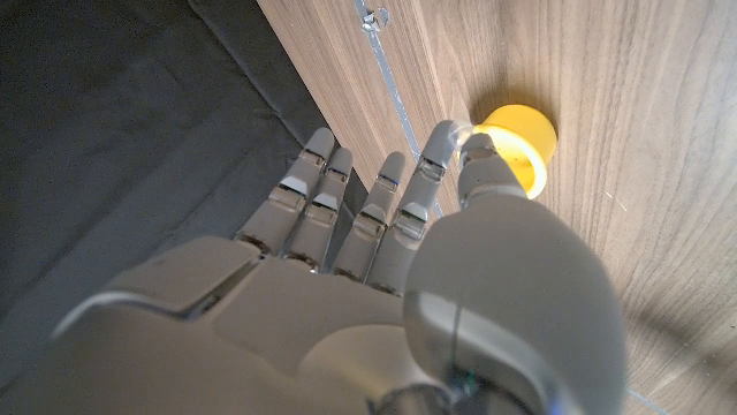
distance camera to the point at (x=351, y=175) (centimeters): 67
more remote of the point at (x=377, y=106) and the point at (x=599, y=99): point at (x=377, y=106)
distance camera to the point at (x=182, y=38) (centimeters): 40
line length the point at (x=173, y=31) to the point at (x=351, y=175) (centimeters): 41
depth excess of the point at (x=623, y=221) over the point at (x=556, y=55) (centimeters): 5
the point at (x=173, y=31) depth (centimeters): 40
